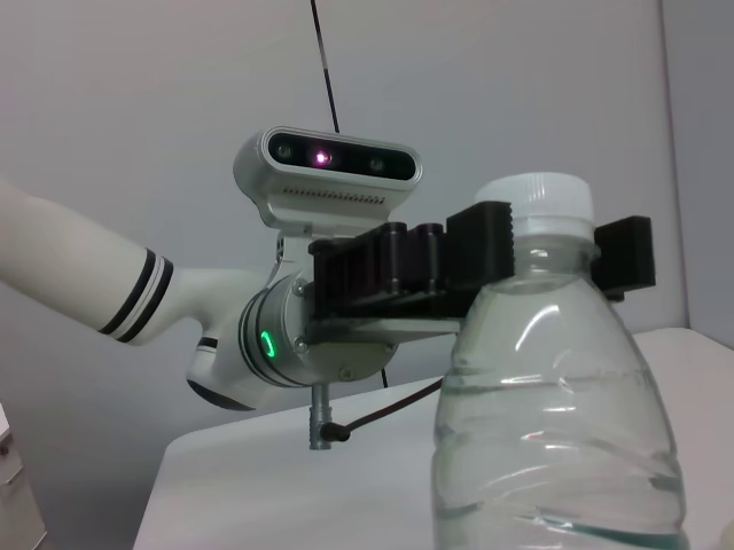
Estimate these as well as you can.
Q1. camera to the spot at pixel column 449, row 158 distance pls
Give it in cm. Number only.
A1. 75.7

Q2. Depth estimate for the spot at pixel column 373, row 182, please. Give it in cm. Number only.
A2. 30.2

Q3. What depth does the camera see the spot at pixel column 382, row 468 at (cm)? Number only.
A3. 61.9

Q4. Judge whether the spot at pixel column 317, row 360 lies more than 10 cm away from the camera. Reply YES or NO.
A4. YES

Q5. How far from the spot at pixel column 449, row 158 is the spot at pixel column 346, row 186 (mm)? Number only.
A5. 475

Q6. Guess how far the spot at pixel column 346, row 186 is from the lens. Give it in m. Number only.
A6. 0.300

